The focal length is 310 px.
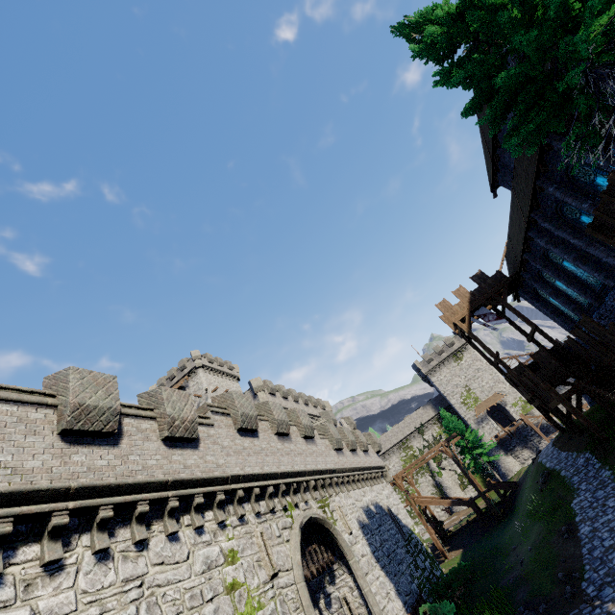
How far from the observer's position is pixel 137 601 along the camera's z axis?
7.01 metres

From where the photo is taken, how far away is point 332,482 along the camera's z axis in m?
18.4

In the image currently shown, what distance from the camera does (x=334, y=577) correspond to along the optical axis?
586 inches

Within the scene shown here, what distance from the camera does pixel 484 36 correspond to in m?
10.1

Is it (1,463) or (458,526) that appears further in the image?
(458,526)

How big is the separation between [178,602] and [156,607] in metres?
0.63

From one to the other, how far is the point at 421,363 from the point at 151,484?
5783 centimetres

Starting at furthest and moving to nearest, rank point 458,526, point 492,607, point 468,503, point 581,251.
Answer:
point 458,526 → point 468,503 → point 581,251 → point 492,607

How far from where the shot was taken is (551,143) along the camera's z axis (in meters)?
15.2

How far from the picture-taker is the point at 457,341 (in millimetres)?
58281

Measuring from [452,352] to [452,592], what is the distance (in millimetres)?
46773

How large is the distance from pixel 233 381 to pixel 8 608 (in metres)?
52.3

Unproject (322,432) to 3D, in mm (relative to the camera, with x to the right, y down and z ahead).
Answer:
(1058, 8908, 21844)

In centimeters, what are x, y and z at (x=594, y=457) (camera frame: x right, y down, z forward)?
(1577, 827, 1691)

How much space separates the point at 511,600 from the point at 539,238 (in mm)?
20270

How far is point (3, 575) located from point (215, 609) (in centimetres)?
518

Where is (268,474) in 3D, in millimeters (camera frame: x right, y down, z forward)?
(-1672, 7163, 13211)

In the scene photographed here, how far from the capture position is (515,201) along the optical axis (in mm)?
22703

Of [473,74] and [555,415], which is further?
[555,415]

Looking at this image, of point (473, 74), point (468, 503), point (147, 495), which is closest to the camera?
point (147, 495)

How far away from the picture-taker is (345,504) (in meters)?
18.3

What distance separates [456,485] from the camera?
52594 millimetres

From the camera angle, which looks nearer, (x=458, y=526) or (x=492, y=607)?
(x=492, y=607)
